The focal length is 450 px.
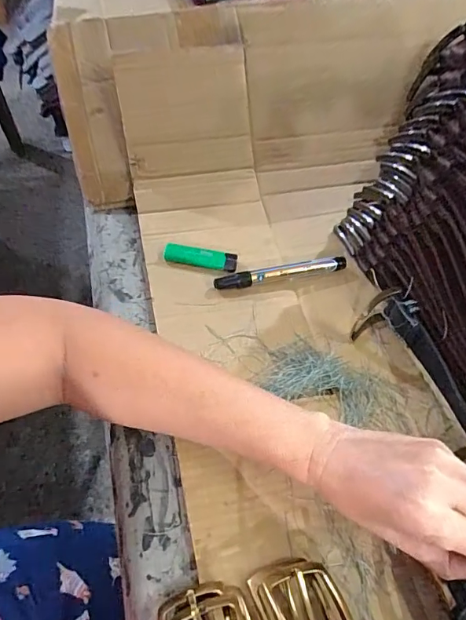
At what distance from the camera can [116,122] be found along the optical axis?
0.56 metres

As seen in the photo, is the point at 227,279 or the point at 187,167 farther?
the point at 187,167

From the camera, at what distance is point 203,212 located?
21.73 inches

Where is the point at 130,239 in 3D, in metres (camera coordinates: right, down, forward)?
(-0.119, -0.080, 0.527)

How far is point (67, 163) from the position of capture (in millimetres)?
2131

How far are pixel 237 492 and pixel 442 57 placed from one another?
0.39 m

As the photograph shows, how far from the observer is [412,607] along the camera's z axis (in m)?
0.30

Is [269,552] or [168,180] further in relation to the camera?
[168,180]

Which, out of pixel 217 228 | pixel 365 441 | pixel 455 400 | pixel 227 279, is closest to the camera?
pixel 365 441

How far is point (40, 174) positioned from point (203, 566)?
2.08 m

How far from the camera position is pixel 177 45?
1.753 ft

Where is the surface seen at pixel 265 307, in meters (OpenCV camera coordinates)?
(0.033, -0.001, 0.461)

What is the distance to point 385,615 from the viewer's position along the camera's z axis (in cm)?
29.1

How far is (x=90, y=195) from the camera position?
56.9 centimetres

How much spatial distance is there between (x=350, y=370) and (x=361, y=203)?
200 mm

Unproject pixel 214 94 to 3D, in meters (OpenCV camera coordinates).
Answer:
(-0.022, -0.249, 0.543)

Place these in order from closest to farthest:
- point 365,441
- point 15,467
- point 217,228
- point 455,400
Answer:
point 365,441, point 455,400, point 217,228, point 15,467

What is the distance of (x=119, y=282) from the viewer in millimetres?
478

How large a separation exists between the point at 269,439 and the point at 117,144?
41.9 cm

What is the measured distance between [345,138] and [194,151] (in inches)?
7.67

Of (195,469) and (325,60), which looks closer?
(195,469)

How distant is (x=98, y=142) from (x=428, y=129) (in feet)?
1.22

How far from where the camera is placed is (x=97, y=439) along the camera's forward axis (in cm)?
121.1
